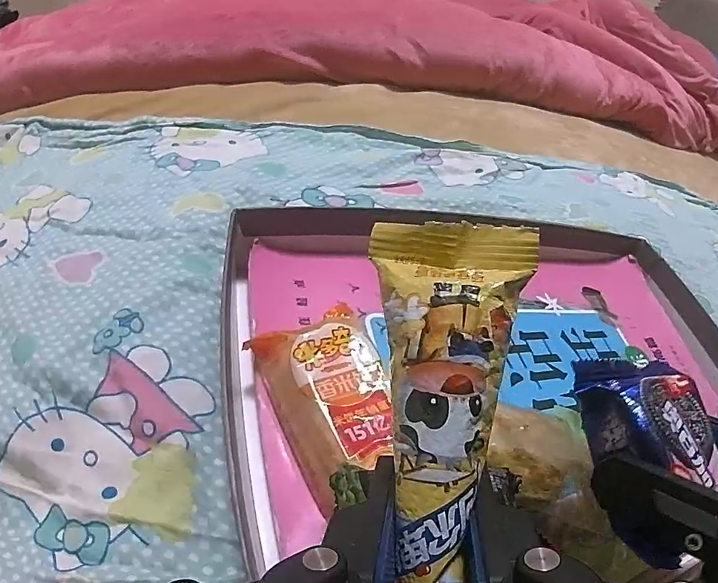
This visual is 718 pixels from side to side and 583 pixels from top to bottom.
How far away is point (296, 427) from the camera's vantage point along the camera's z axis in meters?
0.164

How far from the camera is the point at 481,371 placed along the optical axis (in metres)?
0.089

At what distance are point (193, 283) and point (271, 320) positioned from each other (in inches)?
1.96

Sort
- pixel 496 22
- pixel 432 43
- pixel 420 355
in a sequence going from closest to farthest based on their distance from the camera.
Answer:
pixel 420 355, pixel 432 43, pixel 496 22

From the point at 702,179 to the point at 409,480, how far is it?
85.8cm

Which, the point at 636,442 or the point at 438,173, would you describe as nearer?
the point at 636,442

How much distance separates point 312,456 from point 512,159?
0.371 meters

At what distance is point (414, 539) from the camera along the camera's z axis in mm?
87

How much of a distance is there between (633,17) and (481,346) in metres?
1.112

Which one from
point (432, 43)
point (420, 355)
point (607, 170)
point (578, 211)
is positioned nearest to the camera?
point (420, 355)

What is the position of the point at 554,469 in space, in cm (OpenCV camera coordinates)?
(7.0, 6.4, 14.6)

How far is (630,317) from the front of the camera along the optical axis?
27.7cm

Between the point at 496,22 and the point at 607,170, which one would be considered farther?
the point at 496,22

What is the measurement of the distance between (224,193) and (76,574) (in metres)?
0.242

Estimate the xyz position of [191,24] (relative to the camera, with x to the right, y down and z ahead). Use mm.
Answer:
(-206, -315, 445)

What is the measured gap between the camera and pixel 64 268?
8.85 inches

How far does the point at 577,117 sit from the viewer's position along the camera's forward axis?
65.7 centimetres

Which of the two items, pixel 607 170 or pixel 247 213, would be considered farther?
pixel 607 170

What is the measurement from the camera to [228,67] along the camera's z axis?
44.9 cm

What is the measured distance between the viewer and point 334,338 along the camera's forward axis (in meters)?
0.183

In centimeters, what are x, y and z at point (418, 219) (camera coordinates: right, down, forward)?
(3.5, -4.3, 26.9)

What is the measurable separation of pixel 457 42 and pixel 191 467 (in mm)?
600

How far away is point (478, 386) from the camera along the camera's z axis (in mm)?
89
